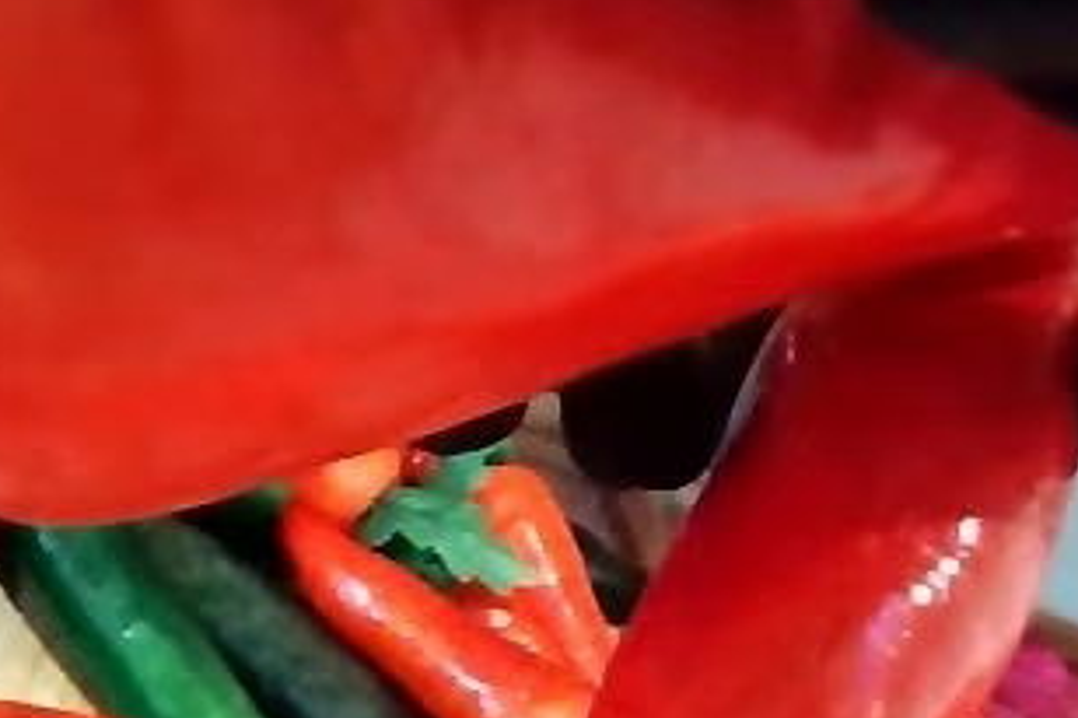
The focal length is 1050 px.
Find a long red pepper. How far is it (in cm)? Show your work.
Position in the image: (831, 569)
Opposite edges: (691, 517), (986, 678)
Size in the image = √((986 − 691)² + (678 − 517)²) = 336 px
True size ≈ 2.9 cm
Distance from the camera = focal length × true size ÷ size in the image = 1050 × 2.9 ÷ 336 = 9.1 cm
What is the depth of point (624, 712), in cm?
9.2
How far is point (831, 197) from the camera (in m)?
0.070
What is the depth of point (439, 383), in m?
0.072
